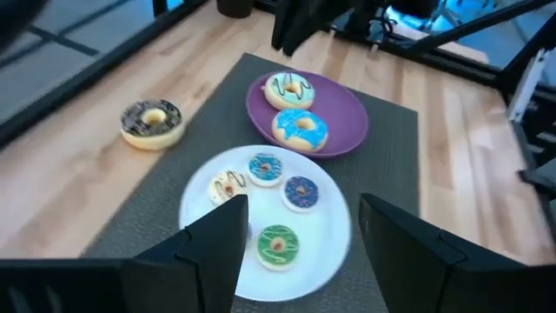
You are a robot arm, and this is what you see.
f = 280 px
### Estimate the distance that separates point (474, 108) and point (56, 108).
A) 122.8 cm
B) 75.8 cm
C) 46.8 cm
B

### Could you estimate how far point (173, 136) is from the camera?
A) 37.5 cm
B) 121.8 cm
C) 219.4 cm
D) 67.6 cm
A

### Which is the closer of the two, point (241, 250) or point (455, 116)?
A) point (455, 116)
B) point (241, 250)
B

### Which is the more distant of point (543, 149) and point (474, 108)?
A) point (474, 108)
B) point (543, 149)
B

